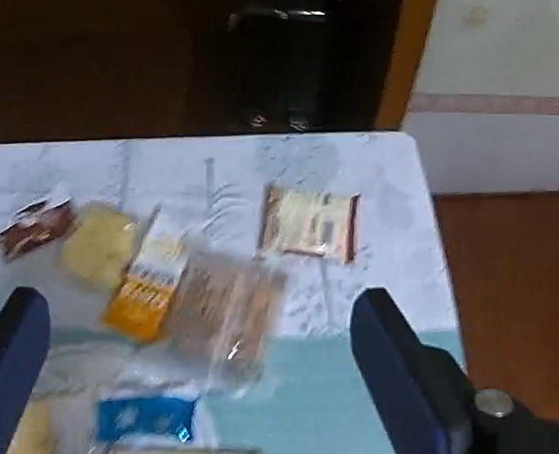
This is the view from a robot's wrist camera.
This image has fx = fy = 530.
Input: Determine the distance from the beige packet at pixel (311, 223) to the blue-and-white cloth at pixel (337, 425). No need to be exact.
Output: 18 cm.
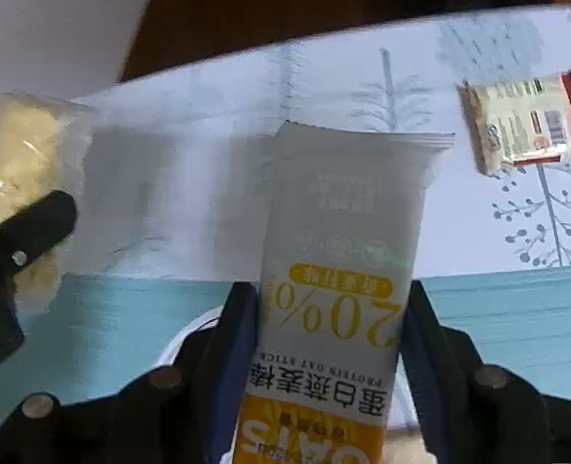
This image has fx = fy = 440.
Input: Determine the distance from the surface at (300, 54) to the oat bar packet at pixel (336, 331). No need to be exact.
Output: 30 cm.
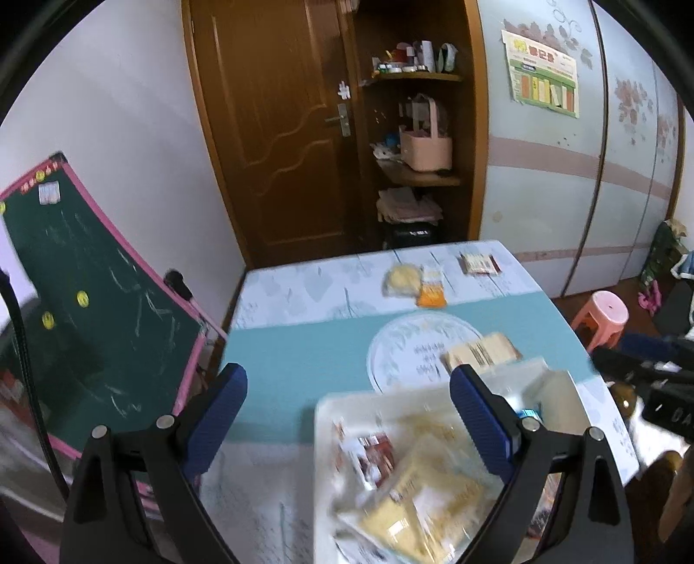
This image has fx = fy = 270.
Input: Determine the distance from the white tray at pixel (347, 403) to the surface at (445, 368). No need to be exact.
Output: 18 cm.
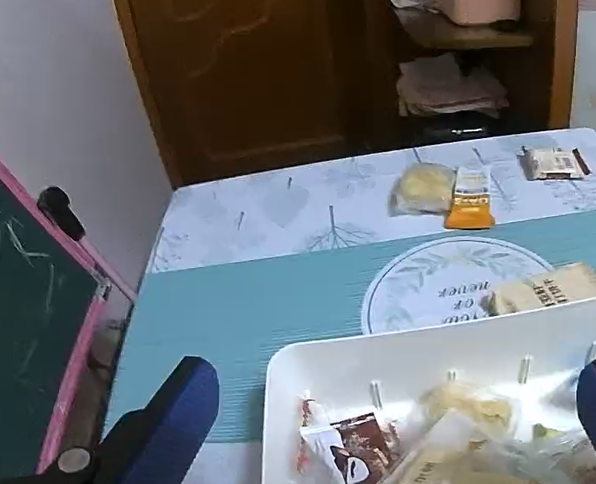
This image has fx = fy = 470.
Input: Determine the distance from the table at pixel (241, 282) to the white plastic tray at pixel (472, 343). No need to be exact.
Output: 28 cm.
